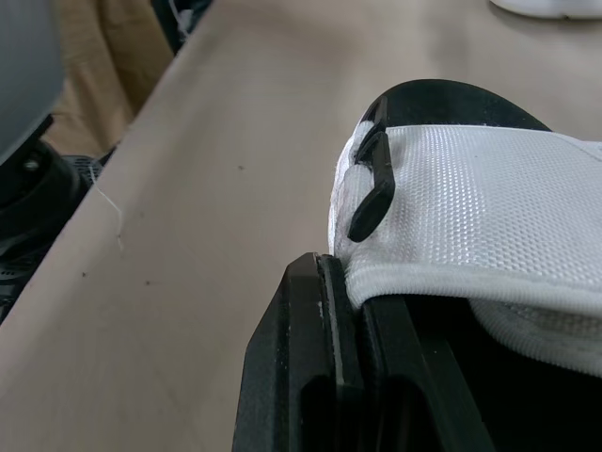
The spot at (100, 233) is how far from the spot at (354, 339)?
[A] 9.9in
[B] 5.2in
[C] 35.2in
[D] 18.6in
B

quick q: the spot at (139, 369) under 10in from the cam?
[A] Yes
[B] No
A

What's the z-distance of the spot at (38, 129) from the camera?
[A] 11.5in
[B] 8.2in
B

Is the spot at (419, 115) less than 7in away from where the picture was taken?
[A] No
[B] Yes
B

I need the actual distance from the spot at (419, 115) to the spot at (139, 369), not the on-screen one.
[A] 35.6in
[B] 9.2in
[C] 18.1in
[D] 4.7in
D

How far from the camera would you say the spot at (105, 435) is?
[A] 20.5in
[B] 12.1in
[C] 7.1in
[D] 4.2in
D

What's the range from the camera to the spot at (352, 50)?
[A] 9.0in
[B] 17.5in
A

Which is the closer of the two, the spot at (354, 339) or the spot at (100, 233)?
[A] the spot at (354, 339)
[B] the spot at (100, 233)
A

